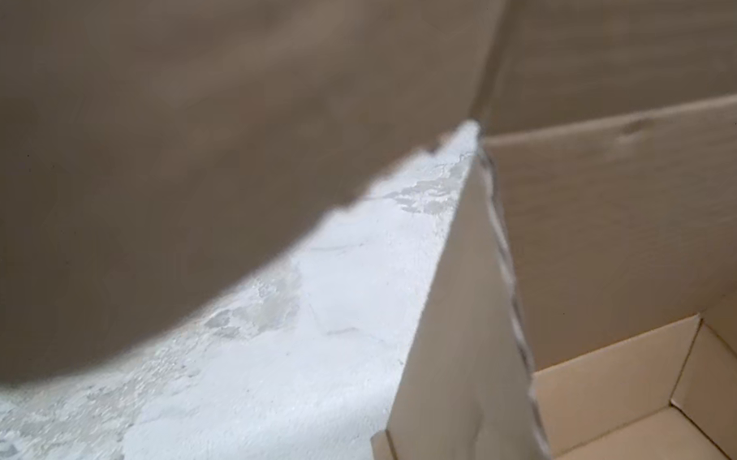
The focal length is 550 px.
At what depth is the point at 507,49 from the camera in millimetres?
56

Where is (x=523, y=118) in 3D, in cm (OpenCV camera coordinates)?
(2.0, -1.3, 6.7)

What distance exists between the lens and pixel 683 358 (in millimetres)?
219

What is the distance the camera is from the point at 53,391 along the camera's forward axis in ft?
1.001

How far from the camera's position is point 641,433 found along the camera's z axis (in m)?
0.226

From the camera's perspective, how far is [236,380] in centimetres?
29.3

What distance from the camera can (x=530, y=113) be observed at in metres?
0.066

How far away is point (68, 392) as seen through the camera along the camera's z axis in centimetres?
30.4

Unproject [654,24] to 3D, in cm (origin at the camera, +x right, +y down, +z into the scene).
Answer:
(3.2, -2.2, 5.6)

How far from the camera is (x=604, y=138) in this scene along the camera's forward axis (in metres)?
0.074

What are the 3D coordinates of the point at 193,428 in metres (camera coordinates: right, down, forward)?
(-0.074, 0.084, 0.272)

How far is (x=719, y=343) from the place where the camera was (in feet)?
0.663

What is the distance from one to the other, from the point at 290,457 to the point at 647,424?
0.160 metres
